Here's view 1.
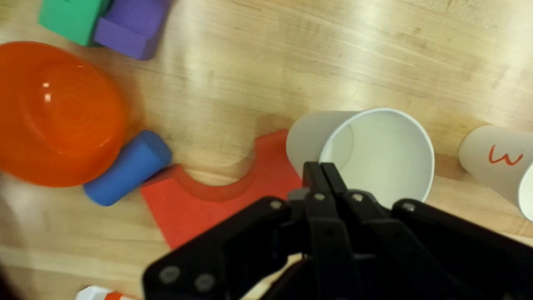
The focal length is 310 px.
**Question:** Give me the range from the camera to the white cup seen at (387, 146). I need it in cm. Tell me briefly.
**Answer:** Roughly 22.3 cm.

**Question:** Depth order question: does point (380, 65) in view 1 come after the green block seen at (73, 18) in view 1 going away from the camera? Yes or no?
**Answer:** Yes

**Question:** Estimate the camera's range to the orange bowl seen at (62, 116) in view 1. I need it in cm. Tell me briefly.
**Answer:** Around 28.3 cm.

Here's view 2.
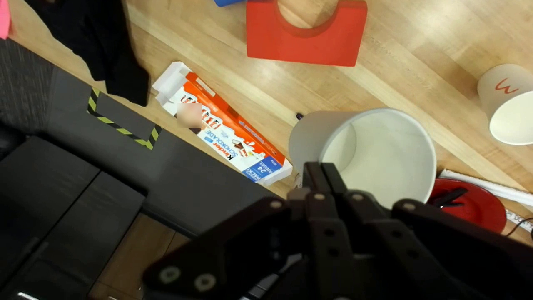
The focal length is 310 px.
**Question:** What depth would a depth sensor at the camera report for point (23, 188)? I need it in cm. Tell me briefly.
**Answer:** Approximately 205.1 cm.

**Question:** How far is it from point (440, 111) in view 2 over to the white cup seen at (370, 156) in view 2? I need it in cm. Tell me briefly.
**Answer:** 30.0 cm or so.

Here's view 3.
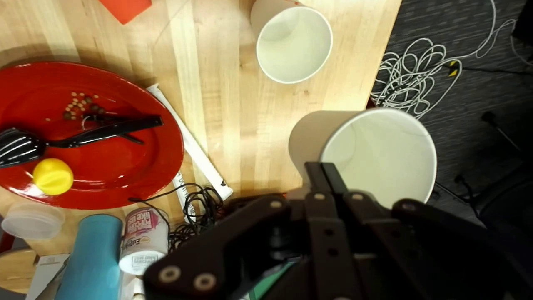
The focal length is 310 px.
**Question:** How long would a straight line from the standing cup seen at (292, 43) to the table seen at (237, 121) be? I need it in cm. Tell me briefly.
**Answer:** approx 15.0 cm

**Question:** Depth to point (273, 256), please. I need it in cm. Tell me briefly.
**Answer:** About 12.2 cm from the camera.

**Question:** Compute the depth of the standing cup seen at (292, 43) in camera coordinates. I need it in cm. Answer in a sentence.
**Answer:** The standing cup seen at (292, 43) sits about 35.7 cm away.

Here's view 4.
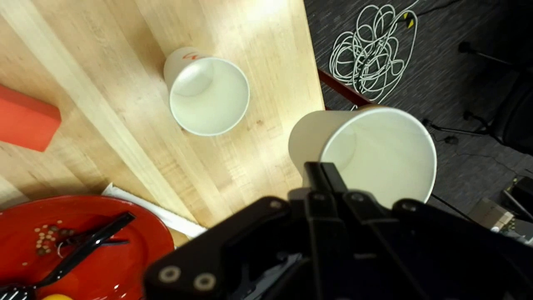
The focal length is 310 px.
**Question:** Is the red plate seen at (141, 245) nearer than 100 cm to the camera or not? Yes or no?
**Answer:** Yes

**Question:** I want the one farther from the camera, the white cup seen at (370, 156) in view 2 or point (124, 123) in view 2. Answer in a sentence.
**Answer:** Point (124, 123) in view 2, it's more distant.

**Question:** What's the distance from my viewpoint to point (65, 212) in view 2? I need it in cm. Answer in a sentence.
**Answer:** It's 214.1 cm away.

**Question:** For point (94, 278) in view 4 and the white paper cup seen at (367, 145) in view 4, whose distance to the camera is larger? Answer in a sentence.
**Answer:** The farther one is point (94, 278) in view 4.

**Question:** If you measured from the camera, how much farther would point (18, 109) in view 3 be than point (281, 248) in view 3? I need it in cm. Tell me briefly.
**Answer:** About 24.5 cm.

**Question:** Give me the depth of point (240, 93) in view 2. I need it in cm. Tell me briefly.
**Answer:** Estimated at 51.8 cm.

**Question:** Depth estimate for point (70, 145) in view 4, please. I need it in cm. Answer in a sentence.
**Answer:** I'd estimate 33.8 cm.

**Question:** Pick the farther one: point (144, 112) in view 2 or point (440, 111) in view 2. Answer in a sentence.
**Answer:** Point (144, 112) in view 2 sits farther back.

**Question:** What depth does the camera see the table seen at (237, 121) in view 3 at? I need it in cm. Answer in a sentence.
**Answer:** The camera is 45.9 cm from the table seen at (237, 121) in view 3.

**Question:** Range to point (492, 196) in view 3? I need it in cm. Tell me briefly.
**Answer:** 206.1 cm, roughly.

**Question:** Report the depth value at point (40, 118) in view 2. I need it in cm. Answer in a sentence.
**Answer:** I'd say 212.1 cm.

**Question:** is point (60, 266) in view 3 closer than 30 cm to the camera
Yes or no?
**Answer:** No

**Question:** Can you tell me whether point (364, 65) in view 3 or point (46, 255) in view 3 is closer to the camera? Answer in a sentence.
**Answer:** That's point (364, 65) in view 3.

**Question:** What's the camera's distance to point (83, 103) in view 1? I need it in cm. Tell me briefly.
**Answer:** Estimated at 28.1 cm.

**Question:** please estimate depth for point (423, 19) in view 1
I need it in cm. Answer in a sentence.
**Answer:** I'd say 28.5 cm.

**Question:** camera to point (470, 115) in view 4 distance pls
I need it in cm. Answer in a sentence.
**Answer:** I'd estimate 262.6 cm.

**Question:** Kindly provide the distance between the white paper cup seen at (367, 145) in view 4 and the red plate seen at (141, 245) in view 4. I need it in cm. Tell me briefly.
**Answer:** About 36.0 cm apart.

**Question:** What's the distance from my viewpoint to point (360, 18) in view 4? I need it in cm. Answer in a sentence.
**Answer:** Point (360, 18) in view 4 sits about 167.2 cm away.

